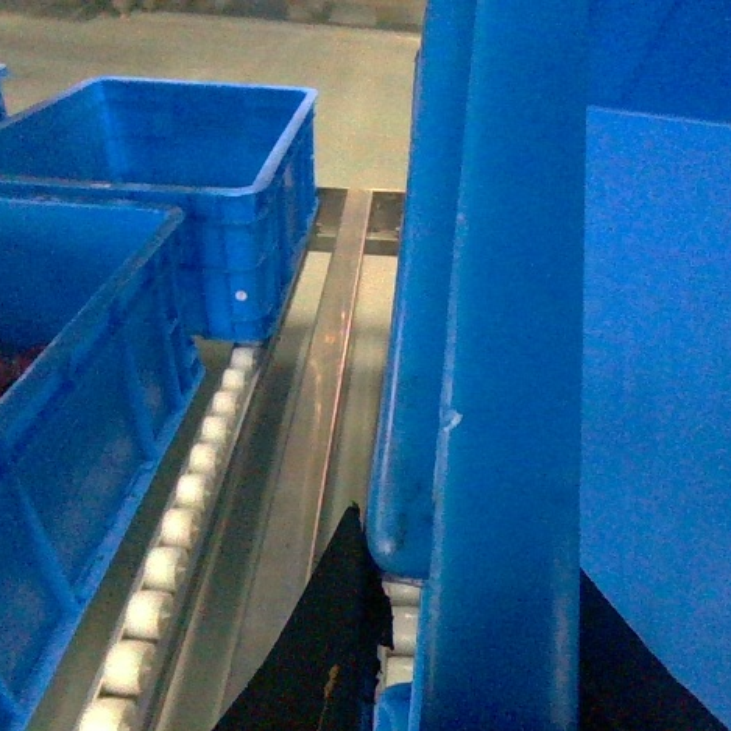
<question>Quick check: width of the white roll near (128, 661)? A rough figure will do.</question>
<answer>3 cm</answer>
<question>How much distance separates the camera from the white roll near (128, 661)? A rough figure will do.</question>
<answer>39 cm</answer>
